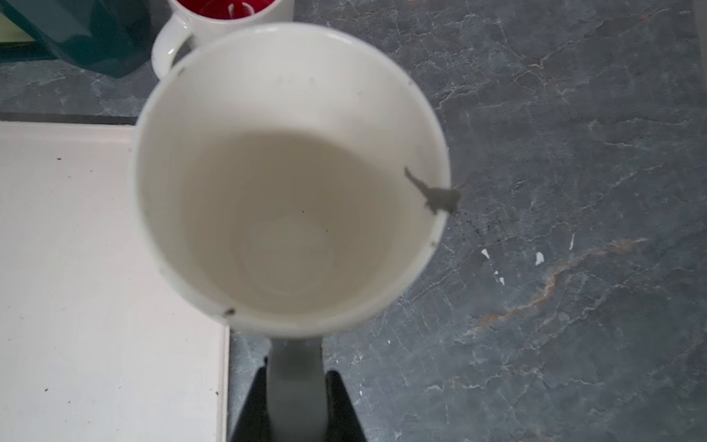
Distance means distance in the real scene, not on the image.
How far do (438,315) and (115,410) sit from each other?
0.248 m

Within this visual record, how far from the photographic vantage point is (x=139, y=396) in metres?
0.213

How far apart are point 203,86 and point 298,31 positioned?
31mm

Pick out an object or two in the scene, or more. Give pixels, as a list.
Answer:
- grey mug (290,173)

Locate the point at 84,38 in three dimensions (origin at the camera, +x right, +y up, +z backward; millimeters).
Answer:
(-164, 105, -166)

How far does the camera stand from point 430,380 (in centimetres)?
27.0

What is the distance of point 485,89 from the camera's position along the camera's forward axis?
0.993 ft

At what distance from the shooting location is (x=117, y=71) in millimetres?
213

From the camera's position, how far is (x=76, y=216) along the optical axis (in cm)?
20.9

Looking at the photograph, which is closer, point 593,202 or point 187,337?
point 187,337

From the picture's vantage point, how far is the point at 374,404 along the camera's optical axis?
0.845 feet

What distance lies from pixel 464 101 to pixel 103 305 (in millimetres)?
331

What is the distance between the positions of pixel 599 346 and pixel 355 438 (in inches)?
12.30

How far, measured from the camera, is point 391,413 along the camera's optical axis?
0.853 ft

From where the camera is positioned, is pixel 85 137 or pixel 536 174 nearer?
pixel 85 137

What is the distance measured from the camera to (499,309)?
28.8cm

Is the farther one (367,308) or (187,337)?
(187,337)

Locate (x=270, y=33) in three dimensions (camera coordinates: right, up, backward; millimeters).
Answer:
(-24, 50, -86)
